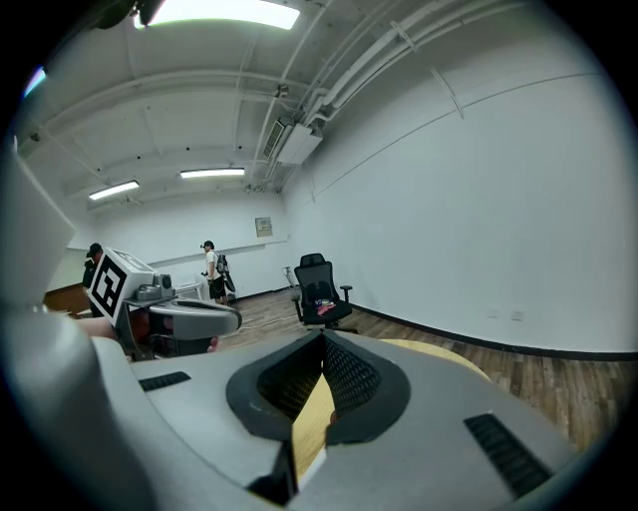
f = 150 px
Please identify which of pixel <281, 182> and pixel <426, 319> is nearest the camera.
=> Pixel <426, 319>
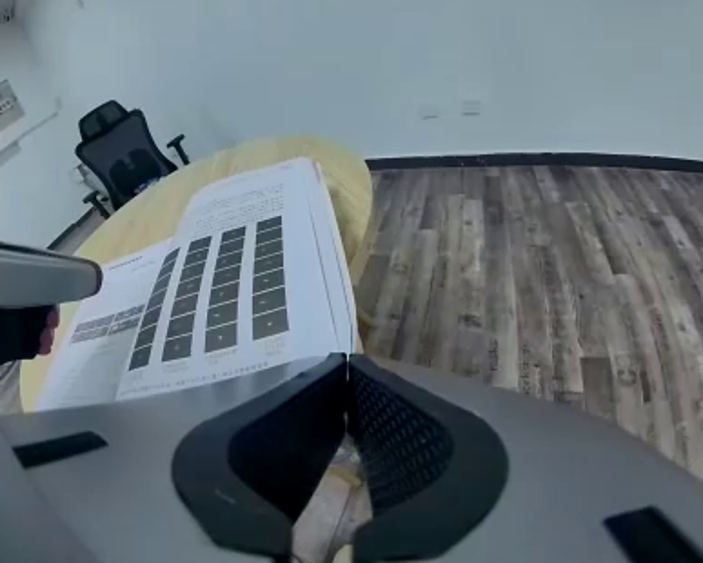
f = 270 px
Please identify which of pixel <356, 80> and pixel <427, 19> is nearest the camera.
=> Pixel <427, 19>
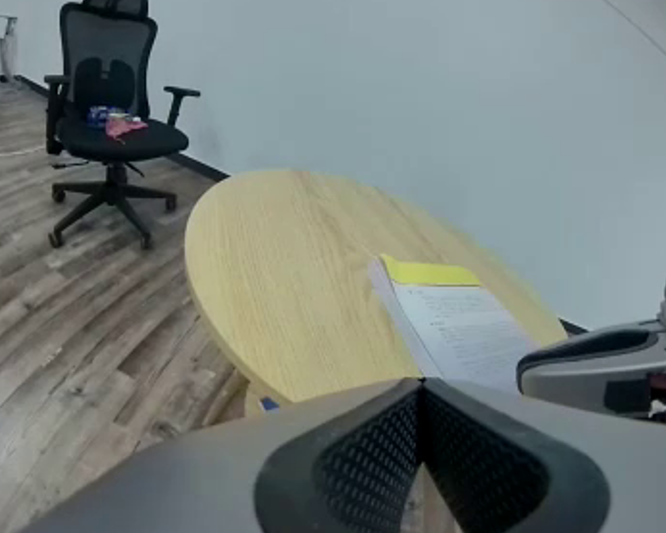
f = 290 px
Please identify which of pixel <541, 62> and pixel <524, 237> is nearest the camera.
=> Pixel <541, 62>
